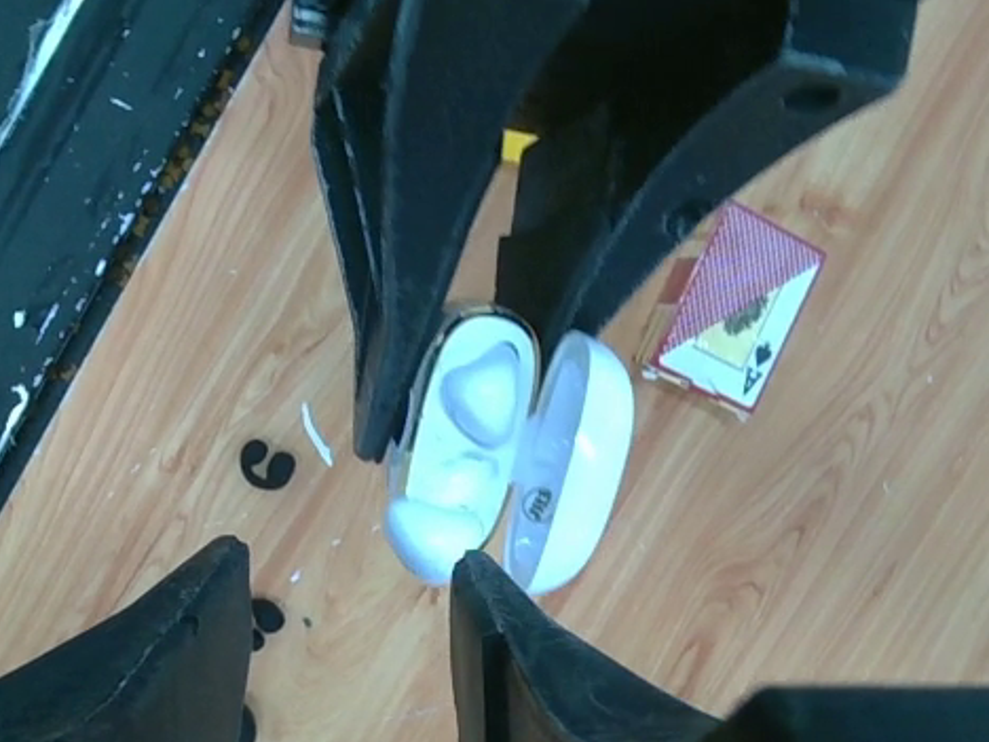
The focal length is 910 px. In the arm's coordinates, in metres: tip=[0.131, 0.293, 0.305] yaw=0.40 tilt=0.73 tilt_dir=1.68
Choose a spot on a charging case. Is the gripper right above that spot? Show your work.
Charging case: at (501, 438)
Going straight down, the gripper lands at: (228, 388)
Error right in the image ~ 0.035 m
Error up in the image ~ 0.016 m (measured parallel to the ground, though from here the point appears below the landing spot)
Image right, in the arm's axes = (cos(yaw), sin(yaw)) = (cos(0.40), sin(0.40)) = (0.921, 0.389)
Image up, in the arm's axes = (-sin(yaw), cos(yaw)) = (-0.389, 0.921)
Move = error right * image right + error up * image up = 0.035 * (0.921, 0.389) + 0.016 * (-0.389, 0.921) = (0.026, 0.028) m
New position = tip + move = (0.131, 0.293) + (0.026, 0.028) = (0.157, 0.321) m
Length of the move = sqrt(0.026**2 + 0.028**2) = 0.038 m
Lined up (within 0.02 m)? 0.038 >= 0.02, so no
